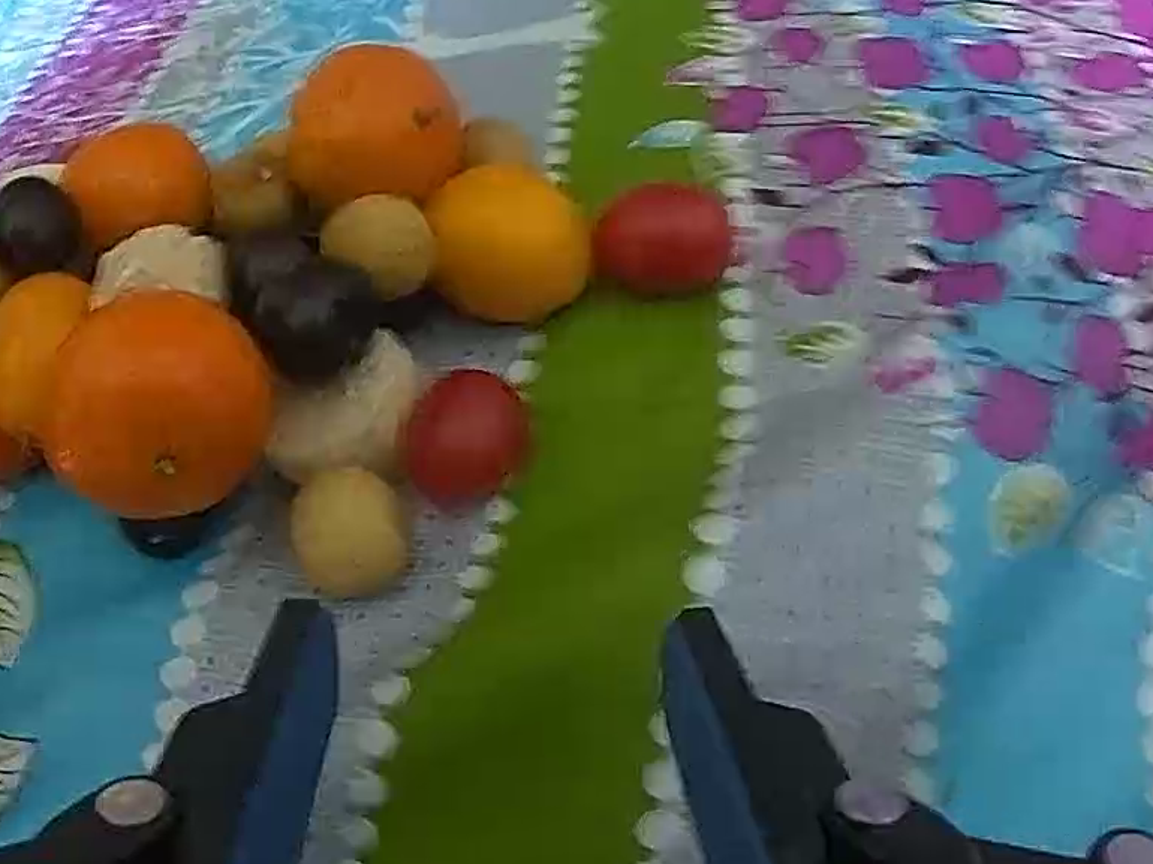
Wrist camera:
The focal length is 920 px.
Q1. Planning a pinch grasp on the orange at (378, 125): how wide is it? No need to be exact.
A1. 4cm.

